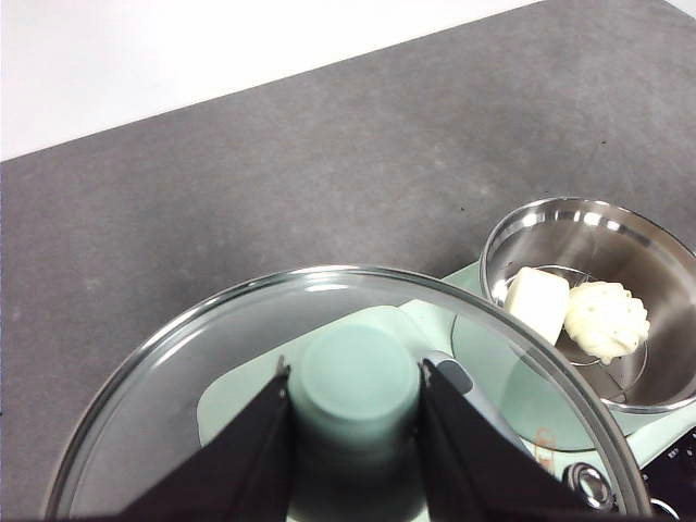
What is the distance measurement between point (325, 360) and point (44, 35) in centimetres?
50.4

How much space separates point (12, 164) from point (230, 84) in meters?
0.252

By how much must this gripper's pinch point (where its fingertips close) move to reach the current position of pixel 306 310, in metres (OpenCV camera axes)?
(-0.019, -0.008, 0.053)

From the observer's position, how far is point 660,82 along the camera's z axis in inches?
26.99

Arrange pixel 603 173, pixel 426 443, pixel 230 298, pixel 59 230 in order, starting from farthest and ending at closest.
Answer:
pixel 603 173, pixel 59 230, pixel 230 298, pixel 426 443

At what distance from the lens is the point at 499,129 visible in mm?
607

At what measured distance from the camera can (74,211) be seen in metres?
0.493

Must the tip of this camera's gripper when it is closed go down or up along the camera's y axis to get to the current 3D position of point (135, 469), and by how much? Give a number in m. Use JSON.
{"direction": "down", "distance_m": 0.036}

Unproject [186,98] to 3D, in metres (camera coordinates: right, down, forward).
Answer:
(-0.201, -0.193, 0.588)

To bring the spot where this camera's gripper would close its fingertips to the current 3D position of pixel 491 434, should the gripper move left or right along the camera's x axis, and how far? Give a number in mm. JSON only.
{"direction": "right", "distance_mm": 23}

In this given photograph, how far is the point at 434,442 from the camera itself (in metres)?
0.091

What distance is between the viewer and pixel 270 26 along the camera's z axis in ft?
1.894

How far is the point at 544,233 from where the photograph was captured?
1.191 ft

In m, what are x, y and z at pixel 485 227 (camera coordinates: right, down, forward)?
(0.136, -0.036, 0.519)

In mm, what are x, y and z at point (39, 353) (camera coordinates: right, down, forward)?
(-260, 76, 408)

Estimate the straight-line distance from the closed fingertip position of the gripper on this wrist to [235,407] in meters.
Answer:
0.062

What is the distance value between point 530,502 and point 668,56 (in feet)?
2.801

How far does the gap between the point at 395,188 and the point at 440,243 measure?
0.084 metres

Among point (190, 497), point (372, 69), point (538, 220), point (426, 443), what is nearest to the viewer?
point (190, 497)

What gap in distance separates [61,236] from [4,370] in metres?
0.135

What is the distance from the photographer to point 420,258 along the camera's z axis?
490mm

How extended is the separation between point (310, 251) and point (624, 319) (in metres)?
0.276

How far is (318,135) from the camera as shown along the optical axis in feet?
1.908

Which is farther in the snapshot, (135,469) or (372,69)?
(372,69)

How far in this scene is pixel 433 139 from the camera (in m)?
0.590

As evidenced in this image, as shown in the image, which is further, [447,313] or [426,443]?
[447,313]

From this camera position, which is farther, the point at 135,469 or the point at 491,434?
the point at 135,469
